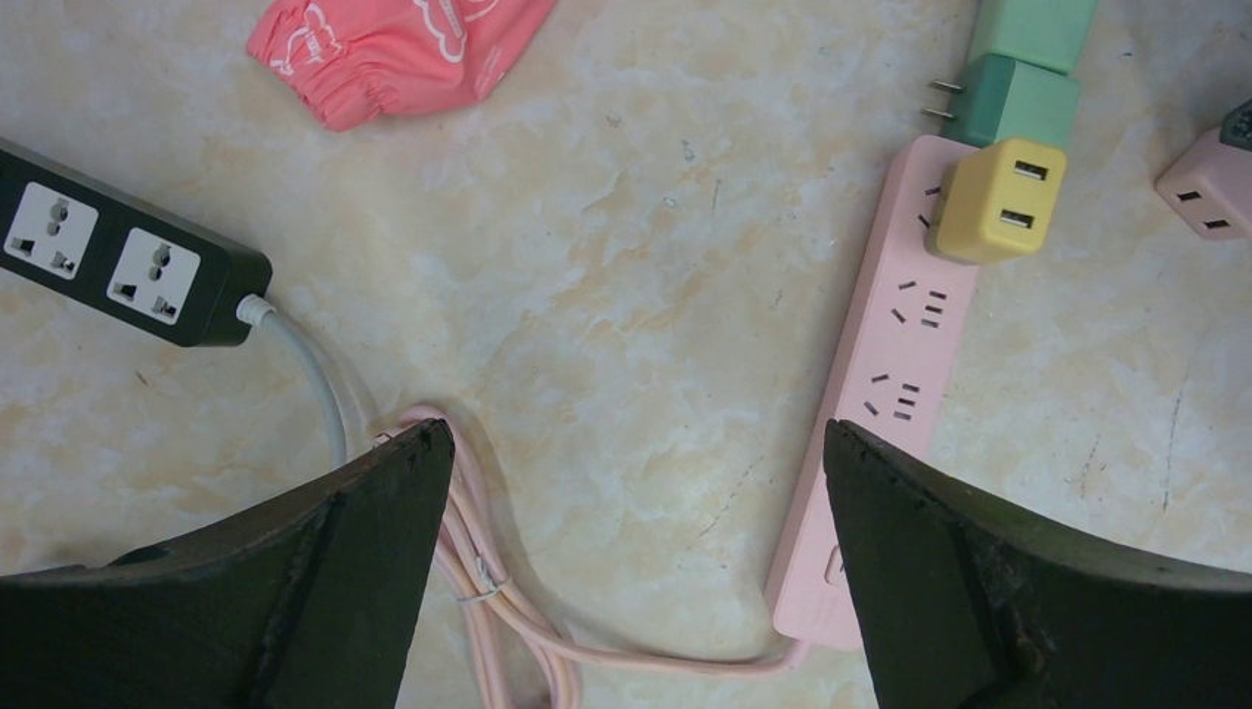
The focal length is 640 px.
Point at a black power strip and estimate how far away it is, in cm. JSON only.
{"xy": [118, 251], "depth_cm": 27.9}
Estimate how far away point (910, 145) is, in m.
0.28
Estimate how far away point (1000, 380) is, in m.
0.30
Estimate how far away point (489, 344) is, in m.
0.31
